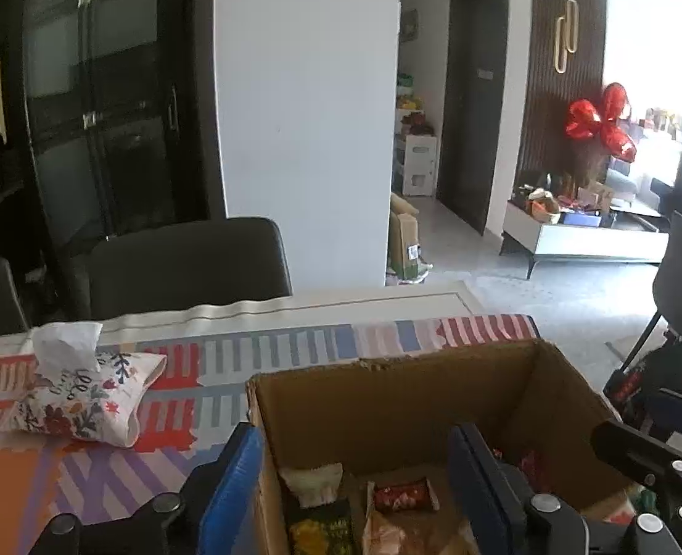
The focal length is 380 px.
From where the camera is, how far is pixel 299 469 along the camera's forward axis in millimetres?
295

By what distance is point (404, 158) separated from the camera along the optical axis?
11.235 feet

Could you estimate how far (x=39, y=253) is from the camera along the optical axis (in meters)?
1.765

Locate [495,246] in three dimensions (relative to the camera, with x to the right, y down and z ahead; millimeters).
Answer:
(1107, -246, 2582)

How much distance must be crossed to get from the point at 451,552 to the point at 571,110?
8.556ft

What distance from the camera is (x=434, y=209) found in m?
3.291

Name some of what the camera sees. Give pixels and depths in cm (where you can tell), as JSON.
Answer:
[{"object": "red packet", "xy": [401, 497], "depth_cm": 28.1}, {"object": "colourful tablecloth", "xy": [8, 499]}, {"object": "floral tissue pouch", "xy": [82, 400], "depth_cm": 33.0}, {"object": "green-and-yellow packet", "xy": [325, 549], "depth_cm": 22.7}, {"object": "pale orange bag", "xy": [384, 549], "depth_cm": 21.9}, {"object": "open cardboard box", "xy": [391, 367], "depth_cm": 25.5}]

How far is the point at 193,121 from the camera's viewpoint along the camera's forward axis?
3.906 ft

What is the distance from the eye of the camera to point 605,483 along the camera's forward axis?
0.628ft

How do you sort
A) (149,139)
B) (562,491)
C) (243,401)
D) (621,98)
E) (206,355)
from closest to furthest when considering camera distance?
(562,491) < (243,401) < (206,355) < (149,139) < (621,98)

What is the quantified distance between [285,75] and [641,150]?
287.6 cm

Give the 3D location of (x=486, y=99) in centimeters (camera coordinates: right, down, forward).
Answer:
(111.7, -144.8, 261.4)

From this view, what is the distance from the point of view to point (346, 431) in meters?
0.279

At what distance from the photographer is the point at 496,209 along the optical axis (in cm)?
254.7

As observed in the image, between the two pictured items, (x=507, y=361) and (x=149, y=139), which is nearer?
(x=507, y=361)

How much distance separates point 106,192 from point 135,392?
47.33 inches

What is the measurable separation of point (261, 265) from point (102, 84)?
1.101 m

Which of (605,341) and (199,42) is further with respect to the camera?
(605,341)
